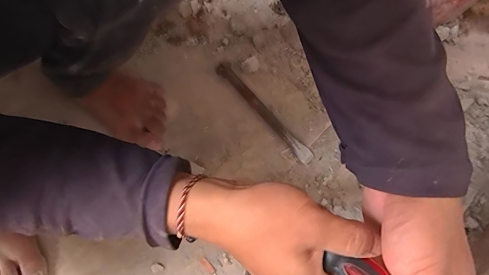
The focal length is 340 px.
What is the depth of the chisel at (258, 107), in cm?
52.5
